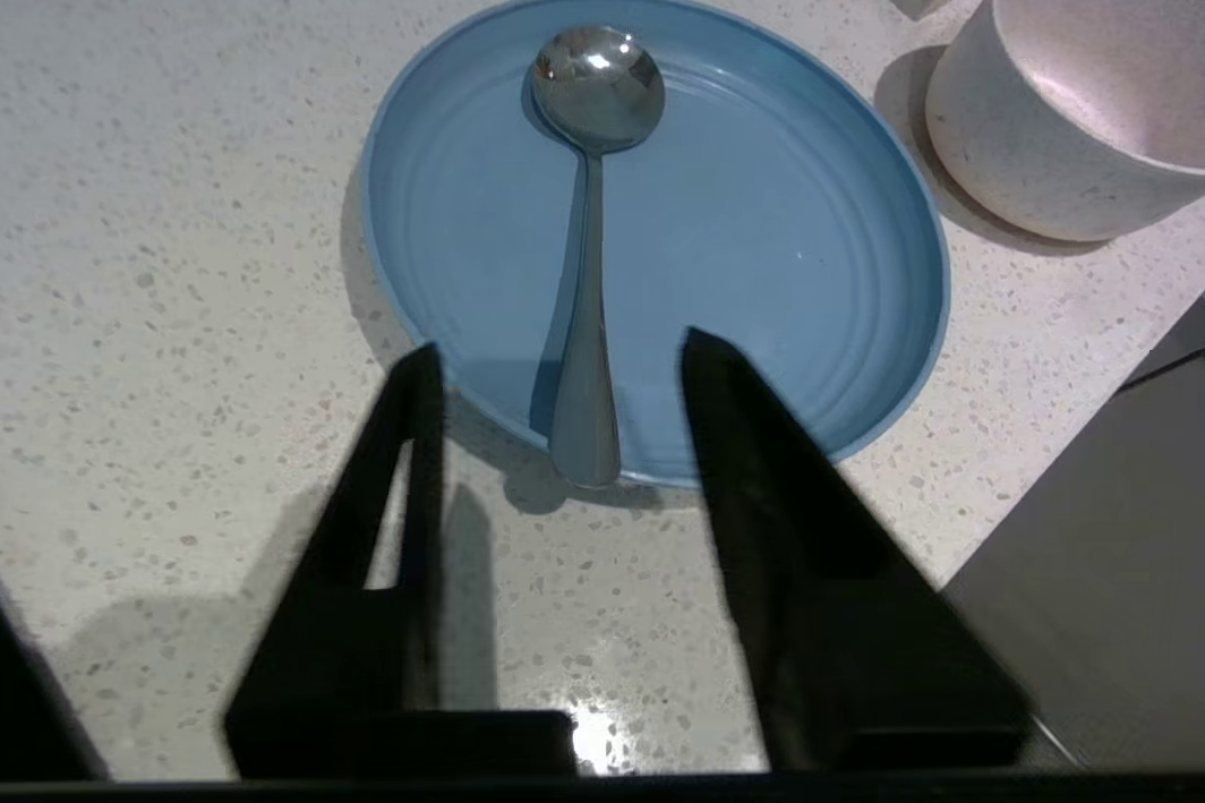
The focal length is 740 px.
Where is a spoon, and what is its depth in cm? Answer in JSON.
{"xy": [590, 247], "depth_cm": 25.6}
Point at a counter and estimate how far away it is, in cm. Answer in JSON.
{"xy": [112, 270], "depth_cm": 24.1}
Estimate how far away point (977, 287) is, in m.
0.279
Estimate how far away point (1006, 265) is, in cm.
28.4
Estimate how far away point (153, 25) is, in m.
0.286
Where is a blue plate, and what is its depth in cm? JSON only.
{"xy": [792, 270], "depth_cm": 26.4}
